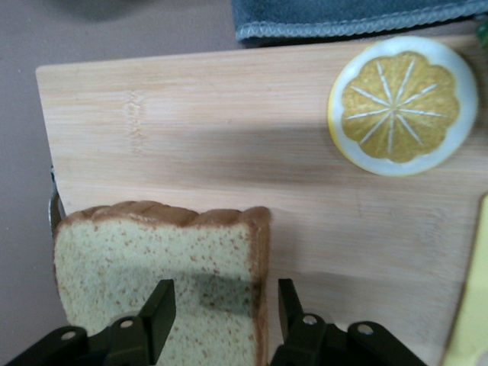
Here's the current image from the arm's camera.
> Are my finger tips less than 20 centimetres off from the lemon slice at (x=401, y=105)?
yes
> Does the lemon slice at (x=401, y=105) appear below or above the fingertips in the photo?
above
